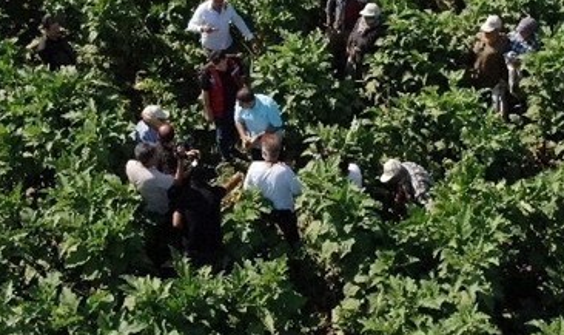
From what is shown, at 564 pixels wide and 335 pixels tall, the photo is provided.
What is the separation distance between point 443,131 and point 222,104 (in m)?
2.40

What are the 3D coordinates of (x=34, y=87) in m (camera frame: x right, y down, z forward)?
(-2.62, -0.85, 9.50)

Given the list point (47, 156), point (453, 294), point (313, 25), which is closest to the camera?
point (453, 294)

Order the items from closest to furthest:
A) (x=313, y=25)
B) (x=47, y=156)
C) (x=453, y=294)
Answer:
1. (x=453, y=294)
2. (x=47, y=156)
3. (x=313, y=25)

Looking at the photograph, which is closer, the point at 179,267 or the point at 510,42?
the point at 179,267

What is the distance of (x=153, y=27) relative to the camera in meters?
11.7

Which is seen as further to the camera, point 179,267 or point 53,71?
point 53,71

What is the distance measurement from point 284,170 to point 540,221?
2.41 m

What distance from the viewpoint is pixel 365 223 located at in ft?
25.9

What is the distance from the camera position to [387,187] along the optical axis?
9.02m

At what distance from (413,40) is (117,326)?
15.8 ft

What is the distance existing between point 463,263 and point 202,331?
7.36 feet

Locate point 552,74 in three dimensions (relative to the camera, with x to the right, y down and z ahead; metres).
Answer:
(2.87, -0.98, 9.36)

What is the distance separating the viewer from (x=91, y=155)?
8.88 metres

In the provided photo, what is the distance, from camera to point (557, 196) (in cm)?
823

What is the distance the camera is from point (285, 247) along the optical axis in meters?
8.32

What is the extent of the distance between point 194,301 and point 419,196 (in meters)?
2.50

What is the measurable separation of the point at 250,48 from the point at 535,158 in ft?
12.5

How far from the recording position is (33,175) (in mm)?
9259

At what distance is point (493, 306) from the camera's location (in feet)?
25.3

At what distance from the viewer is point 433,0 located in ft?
39.6

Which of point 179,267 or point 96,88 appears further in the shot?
point 96,88

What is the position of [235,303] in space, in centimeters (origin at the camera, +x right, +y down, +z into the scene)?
(-39, 114, 767)
